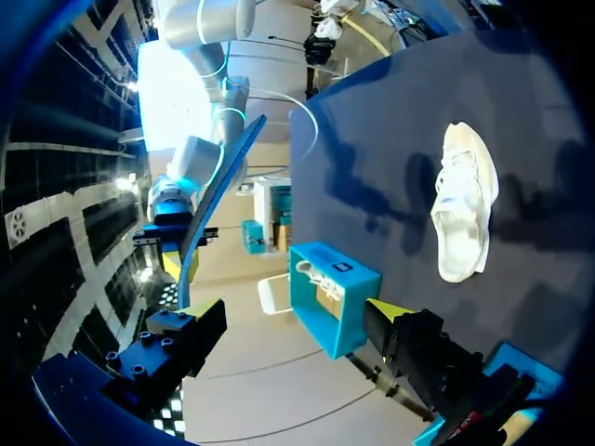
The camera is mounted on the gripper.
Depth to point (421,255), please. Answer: 396 mm
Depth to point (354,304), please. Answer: 499 mm
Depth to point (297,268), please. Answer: 764 mm
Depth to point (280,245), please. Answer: 2070 mm
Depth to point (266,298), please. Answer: 2145 mm
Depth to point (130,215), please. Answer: 4542 mm
